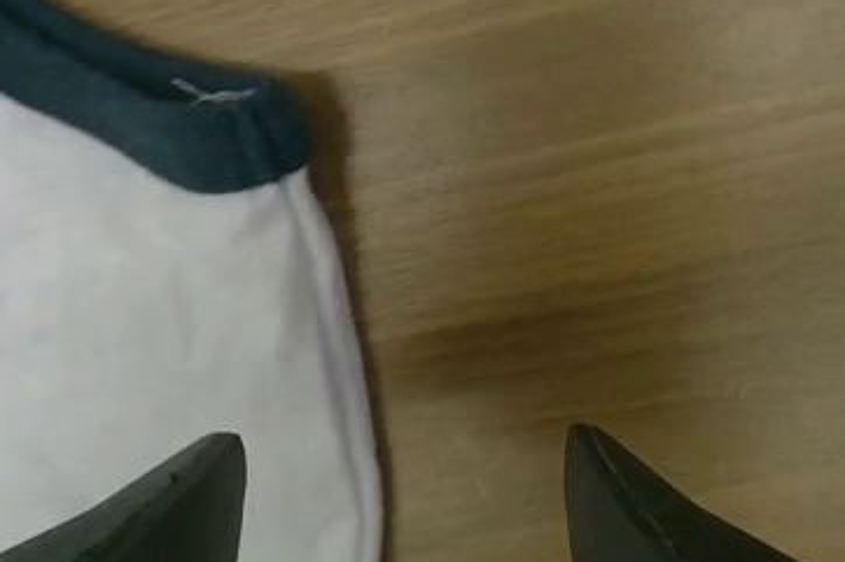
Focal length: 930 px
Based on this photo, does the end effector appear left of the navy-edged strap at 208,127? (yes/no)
no
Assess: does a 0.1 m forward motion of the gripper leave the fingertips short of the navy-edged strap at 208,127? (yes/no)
no
